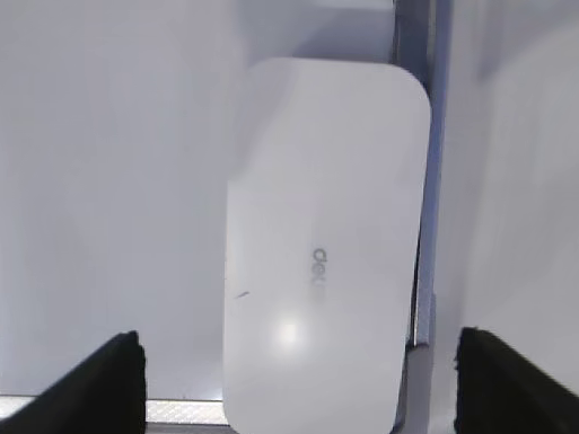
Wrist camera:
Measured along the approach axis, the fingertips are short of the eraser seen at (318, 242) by 0.06 m.
